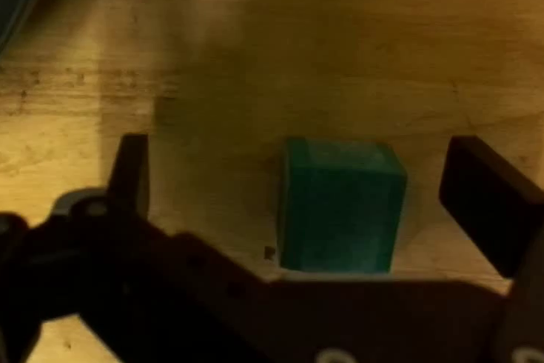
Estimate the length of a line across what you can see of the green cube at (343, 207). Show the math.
Real size ≈ 3.7 cm
Edge pixels: (278, 203), (401, 212)
Size in the image = √((401 - 278)² + (212 - 203)²) = 123 px
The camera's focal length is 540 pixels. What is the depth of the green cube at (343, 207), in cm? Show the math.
Distance from the camera = focal length × real size / size in the image = 540 × 3.7 / 123 = 16.2 cm
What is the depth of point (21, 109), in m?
0.198
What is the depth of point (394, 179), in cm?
16.0
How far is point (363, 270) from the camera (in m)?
0.170
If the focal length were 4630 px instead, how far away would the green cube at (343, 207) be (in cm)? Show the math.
Distance from the camera = focal length × real size / size in the image = 4630 × 3.7 / 123 = 139.3 cm
